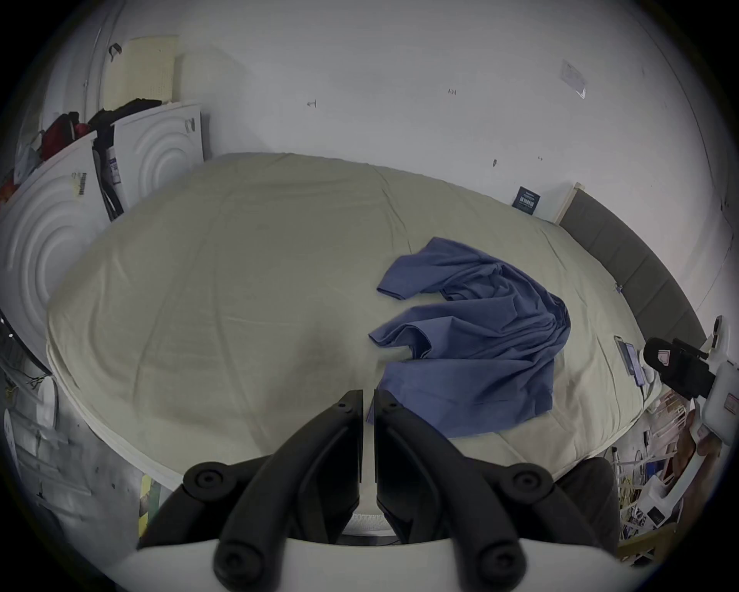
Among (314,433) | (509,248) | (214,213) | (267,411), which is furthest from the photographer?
(509,248)

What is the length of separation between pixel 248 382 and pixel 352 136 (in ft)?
3.648

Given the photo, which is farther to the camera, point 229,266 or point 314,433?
point 229,266

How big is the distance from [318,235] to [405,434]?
0.381 meters

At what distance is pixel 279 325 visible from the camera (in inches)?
10.05

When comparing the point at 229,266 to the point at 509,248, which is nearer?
the point at 229,266

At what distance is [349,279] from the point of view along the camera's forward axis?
1.087 ft

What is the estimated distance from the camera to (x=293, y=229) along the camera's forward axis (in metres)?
0.395

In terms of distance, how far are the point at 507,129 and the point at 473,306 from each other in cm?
116.0

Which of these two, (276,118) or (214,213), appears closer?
(214,213)

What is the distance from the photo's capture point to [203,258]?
30.3cm

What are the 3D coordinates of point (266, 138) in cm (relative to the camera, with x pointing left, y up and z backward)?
(54.5, 83.7, -87.3)

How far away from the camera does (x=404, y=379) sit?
0.212 meters

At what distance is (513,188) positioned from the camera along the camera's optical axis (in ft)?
3.266

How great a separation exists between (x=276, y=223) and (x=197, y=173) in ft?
1.923

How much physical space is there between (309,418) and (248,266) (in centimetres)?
24.6

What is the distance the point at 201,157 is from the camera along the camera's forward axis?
0.788 metres

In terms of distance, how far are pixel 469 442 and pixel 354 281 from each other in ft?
0.881

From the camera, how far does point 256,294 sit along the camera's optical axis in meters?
0.278

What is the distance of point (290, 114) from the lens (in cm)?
79.7

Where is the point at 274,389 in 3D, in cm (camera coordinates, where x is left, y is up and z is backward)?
(9.9, -9.7, -20.2)

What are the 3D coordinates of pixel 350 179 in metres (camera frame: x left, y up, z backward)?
(0.062, 0.382, -0.648)

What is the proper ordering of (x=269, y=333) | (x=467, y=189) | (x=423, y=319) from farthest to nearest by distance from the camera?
(x=467, y=189) > (x=423, y=319) > (x=269, y=333)
